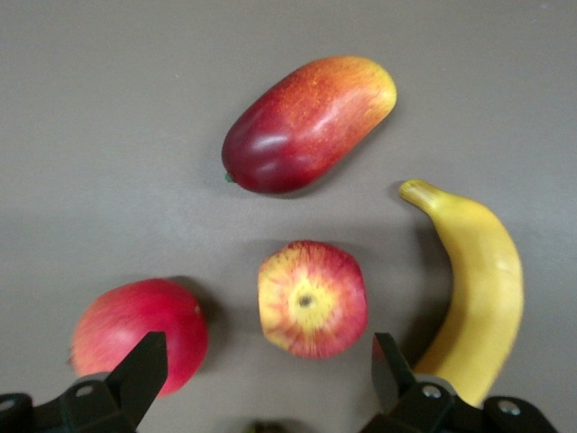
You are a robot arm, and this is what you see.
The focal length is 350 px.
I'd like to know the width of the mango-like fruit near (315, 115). Approx. 6.1 centimeters.
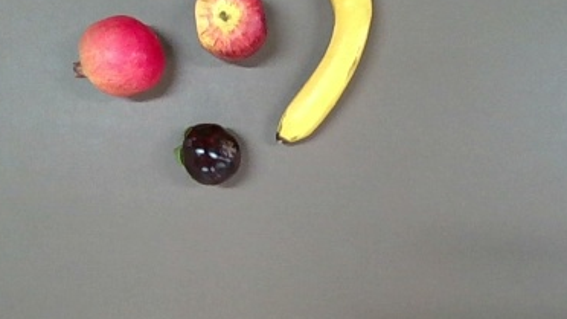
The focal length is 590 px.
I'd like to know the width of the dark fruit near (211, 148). Approx. 5.9 centimeters.
